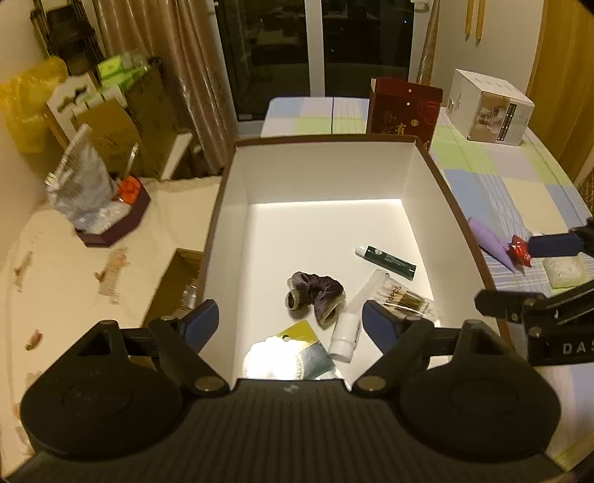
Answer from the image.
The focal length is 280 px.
Which is the more faraway one, point (x=342, y=181) or point (x=101, y=304)? Answer: point (x=101, y=304)
Quick one: point (x=193, y=181) or point (x=429, y=161), which is farther out from the camera? Answer: point (x=193, y=181)
Estimate how far point (x=193, y=181) lies from point (x=101, y=304) in the physical scene. (in inches) Answer: 19.8 inches
Tell me how far into the scene point (x=264, y=294) sits, measured from the camera. (in inches) Answer: 12.7 inches
what is distance of point (x=404, y=45) to the camera
(in inches) Answer: 52.0 inches
Estimate how far from the lens point (x=142, y=83) is. (in inches) Answer: 31.7 inches
